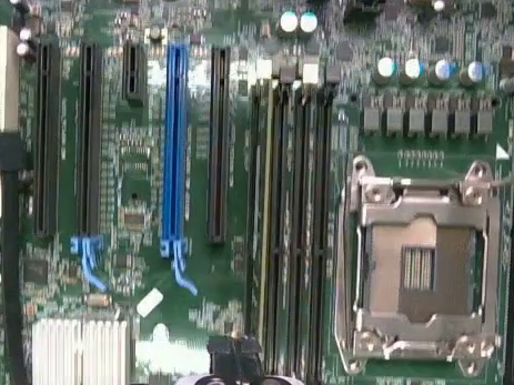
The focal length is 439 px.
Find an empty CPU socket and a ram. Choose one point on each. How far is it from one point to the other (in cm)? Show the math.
Empty CPU socket: pixel (420, 265), depth: about 20.5 cm
Ram: pixel (268, 233), depth: about 20.7 cm
Offset across the image: about 7.3 cm
Depth offset = 20.7 - 20.5 = 0.2 cm
Distance = sqrt(offset across the image^2 + depth offset^2) = sqrt(7.3^2 + 0.2^2) = 7.3 cm
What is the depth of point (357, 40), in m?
0.206
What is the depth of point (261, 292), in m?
0.207
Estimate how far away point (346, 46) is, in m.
0.206
